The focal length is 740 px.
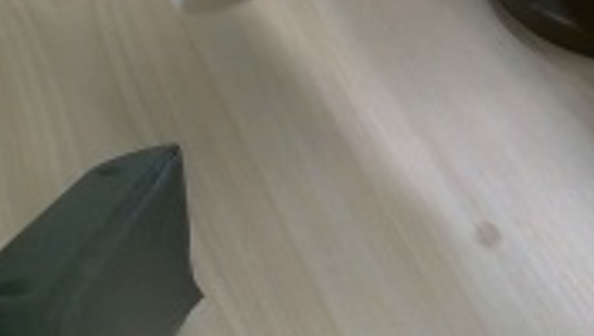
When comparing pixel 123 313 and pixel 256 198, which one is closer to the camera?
pixel 123 313

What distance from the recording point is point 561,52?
0.20 metres

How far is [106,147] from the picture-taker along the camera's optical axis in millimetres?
231

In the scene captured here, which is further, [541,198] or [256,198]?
[256,198]

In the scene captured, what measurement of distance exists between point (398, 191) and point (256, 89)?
60mm

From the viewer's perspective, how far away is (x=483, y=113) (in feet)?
0.65

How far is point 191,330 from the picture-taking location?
0.620ft

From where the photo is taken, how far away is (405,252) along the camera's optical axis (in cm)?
18.3

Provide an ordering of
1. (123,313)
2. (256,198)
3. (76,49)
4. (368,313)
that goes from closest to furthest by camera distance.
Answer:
(123,313) → (368,313) → (256,198) → (76,49)

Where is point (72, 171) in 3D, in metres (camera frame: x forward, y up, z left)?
(0.229, -0.001, 0.065)

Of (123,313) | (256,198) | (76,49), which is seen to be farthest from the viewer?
(76,49)

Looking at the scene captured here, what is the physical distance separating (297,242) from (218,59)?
2.92 inches

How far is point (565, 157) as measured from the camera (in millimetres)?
183

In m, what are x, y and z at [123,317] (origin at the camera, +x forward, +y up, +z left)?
(0.082, -0.016, 0.018)

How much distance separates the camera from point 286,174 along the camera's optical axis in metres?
0.21

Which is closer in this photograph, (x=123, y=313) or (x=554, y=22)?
(x=123, y=313)

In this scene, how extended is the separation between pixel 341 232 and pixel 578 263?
0.06 metres

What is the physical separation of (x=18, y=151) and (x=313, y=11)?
101 mm

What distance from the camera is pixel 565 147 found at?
0.607 feet

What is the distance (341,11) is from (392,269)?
93mm

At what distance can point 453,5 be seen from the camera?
223 millimetres

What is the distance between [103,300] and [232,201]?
130mm

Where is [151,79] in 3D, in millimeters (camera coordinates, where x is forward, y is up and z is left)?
(242, 28, 45)
